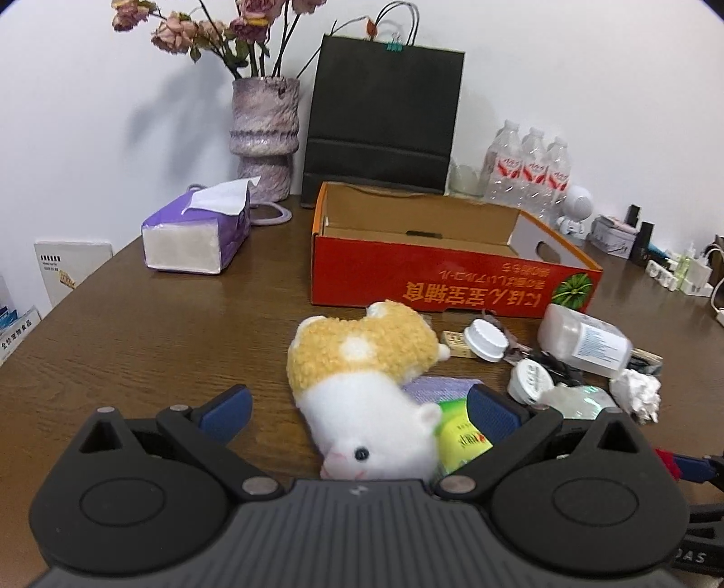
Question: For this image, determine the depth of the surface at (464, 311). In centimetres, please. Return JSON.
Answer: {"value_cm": 33.7}

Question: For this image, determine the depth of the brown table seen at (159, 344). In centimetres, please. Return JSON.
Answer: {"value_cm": 24.9}

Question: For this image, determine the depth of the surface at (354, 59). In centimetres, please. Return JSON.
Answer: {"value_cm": 46.6}

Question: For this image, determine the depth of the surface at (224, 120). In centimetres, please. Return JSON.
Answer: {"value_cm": 60.4}

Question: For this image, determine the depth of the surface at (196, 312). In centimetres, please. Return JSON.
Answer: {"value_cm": 29.3}

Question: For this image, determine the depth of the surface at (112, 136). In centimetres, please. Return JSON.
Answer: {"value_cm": 59.9}

